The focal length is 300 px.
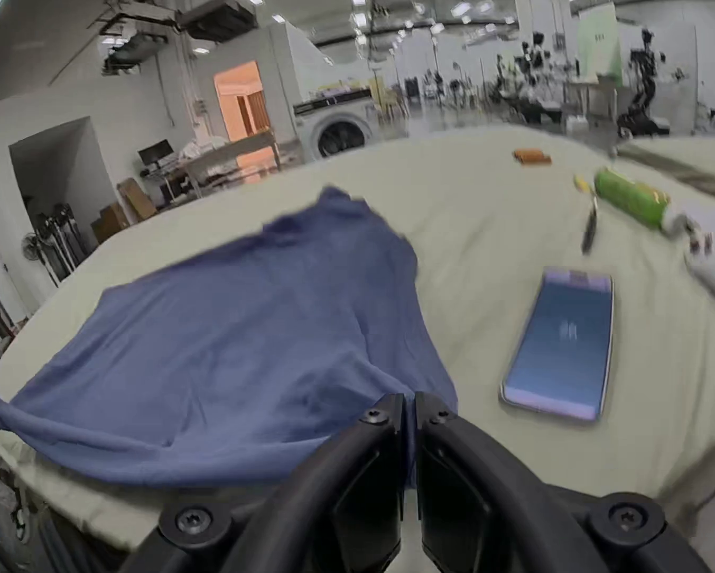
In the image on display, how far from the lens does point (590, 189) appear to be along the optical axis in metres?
0.380

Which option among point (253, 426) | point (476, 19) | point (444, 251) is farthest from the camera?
point (476, 19)

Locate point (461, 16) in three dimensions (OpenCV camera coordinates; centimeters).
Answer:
(248.6, -748.9, 569.8)

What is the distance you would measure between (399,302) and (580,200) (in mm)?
348

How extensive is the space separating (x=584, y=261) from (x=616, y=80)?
5332 millimetres

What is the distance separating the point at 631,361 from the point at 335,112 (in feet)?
7.299

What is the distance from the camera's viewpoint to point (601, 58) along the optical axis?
274.9 centimetres

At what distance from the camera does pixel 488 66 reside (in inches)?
247.43

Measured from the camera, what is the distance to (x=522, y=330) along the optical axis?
0.221 m

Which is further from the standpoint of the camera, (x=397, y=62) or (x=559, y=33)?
(x=397, y=62)

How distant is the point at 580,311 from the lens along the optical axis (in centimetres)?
20.3

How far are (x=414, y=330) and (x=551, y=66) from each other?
5.266 meters

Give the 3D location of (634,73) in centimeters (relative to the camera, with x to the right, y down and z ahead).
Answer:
(343.4, -277.8, 199.2)

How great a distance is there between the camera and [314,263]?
397 millimetres

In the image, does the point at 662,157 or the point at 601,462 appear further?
the point at 662,157

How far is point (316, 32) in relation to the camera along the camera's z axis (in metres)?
6.326

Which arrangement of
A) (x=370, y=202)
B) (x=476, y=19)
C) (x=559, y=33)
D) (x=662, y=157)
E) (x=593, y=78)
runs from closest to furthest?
(x=370, y=202)
(x=662, y=157)
(x=593, y=78)
(x=559, y=33)
(x=476, y=19)

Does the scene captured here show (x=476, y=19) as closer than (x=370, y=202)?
No

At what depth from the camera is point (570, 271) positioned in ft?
0.821

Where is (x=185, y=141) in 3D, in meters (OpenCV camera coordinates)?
(-4.049, -3.107, 5.666)

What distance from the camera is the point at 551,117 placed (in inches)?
137.98

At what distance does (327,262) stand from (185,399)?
9.25 inches

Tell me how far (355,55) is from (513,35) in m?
4.553
